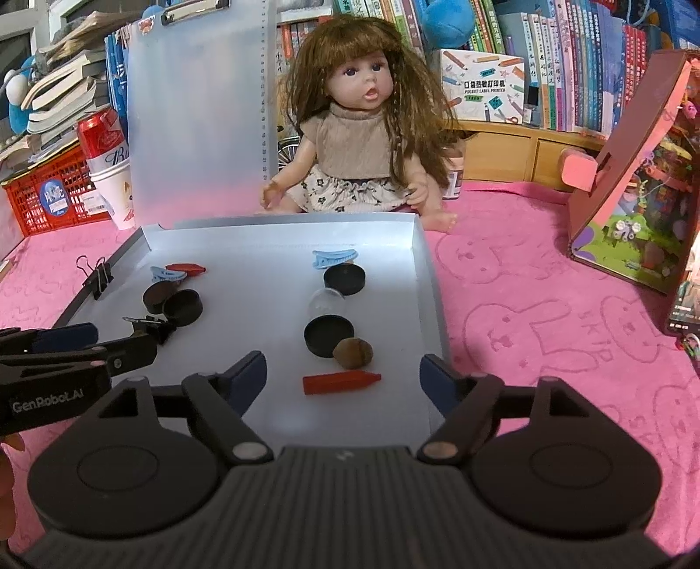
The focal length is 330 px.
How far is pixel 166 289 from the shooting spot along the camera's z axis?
0.836ft

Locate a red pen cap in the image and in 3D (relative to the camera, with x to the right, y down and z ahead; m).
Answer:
[341, 383], at (-0.003, 0.061, 0.184)

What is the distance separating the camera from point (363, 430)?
167mm

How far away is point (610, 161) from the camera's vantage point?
0.767 ft

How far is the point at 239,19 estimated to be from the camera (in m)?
0.29

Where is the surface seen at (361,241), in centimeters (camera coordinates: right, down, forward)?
(1.3, -3.5, 30.1)

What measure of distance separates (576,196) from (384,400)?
1.031 ft

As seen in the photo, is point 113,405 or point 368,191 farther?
point 368,191

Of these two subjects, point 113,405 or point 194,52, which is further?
point 194,52

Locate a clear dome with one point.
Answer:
(326, 301)

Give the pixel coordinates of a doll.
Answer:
[362, 145]

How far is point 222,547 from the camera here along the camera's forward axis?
3.1 centimetres

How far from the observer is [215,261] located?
0.974 feet

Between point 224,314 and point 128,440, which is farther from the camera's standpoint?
point 224,314

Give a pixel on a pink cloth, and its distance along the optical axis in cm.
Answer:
[546,315], 22.4 cm

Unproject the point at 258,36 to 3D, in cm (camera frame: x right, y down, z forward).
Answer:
(-10.6, -29.2, 30.2)

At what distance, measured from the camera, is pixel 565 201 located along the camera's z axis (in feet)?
1.19

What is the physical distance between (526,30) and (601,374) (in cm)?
41.9

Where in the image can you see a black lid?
(344, 280)

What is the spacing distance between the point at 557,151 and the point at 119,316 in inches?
21.91

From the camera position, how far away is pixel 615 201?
0.22m

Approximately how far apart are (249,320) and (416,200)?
187mm
